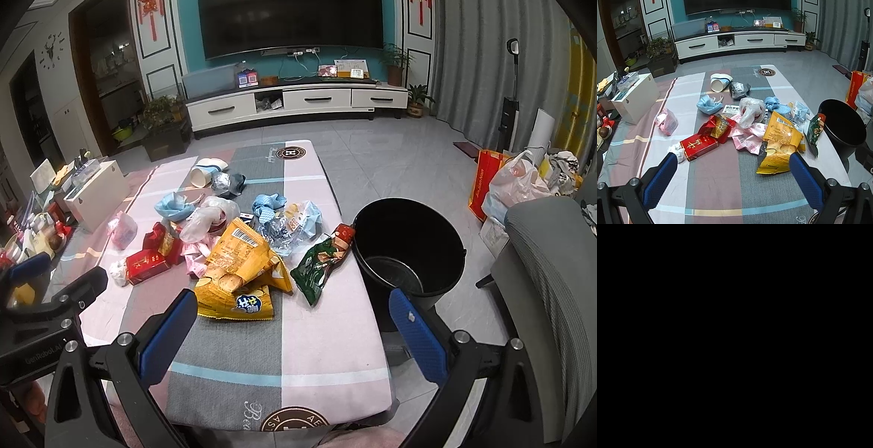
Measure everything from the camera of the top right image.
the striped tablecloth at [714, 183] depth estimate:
10.7 inches
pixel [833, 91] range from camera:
46.7 inches
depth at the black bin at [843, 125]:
17.6 inches
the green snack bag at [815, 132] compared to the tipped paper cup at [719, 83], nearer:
The green snack bag
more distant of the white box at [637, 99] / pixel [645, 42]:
Pixel [645, 42]
